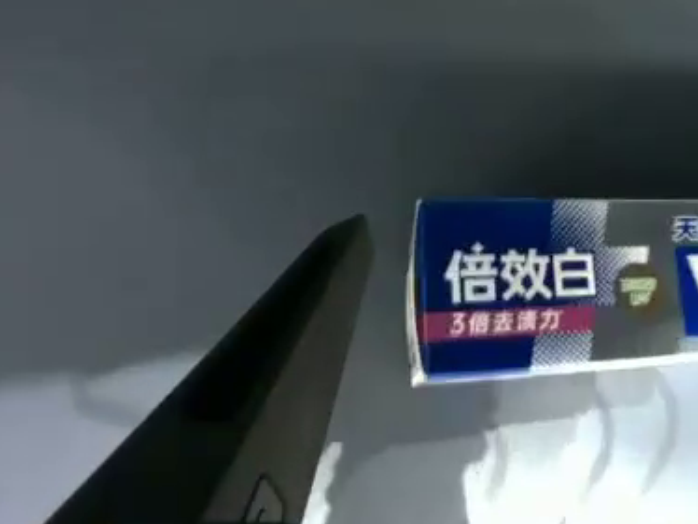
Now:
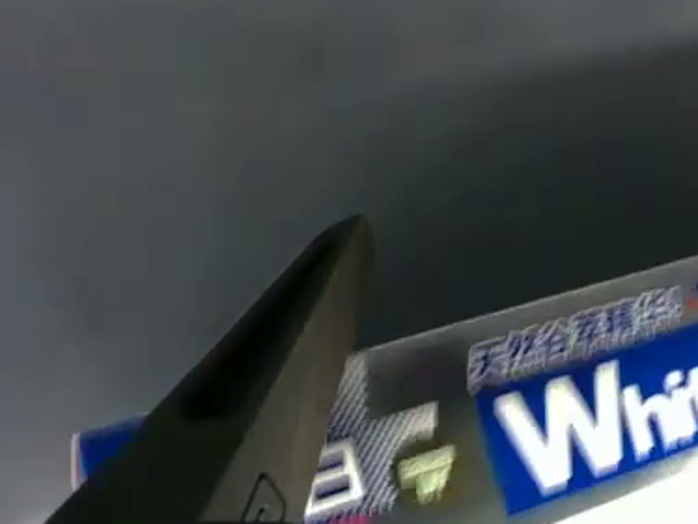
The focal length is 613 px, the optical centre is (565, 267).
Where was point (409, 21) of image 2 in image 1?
[589, 2]
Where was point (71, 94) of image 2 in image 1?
[338, 9]
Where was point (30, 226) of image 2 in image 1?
[297, 102]
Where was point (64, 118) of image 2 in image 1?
[331, 26]
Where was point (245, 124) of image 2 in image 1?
[462, 55]
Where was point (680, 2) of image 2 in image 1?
out of view
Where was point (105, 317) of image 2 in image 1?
[343, 181]
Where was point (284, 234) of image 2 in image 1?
[483, 143]
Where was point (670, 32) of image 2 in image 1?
out of view
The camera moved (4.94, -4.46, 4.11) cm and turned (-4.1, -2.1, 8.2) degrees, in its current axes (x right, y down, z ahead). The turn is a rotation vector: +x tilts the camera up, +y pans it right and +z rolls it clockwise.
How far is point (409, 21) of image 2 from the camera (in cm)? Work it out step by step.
Match in image 1: (589, 2)
Lens distortion: small
Without the rotation = (589, 2) rotated by (4.1, 2.1, -8.2) degrees = (570, -54)
Parallax in x = 570 - 409 = 161 px
Pixels from centre = 570 - 565 = 5 px
Depth = (focal length * move right - pixels from centre * move ahead) / parallax = (613 * 4.94 - 5 * 4.11) / 161 = (3028.22 - 20.55) / 161 = 3007.67 / 161 = 18.7 cm
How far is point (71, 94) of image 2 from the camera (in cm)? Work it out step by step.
Match in image 1: (338, 9)
Lens distortion: small
Without the rotation = (338, 9) rotated by (4.1, 2.1, -8.2) degrees = (318, -5)
Parallax in x = 318 - 71 = 247 px
Pixels from centre = 318 - 565 = -247 px
Depth = (focal length * move right - pixels from centre * move ahead) / parallax = (613 * 4.94 - (-247) * 4.11) / 247 = (3028.22 - (-1015.17)) / 247 = 4043.39 / 247 = 16.4 cm
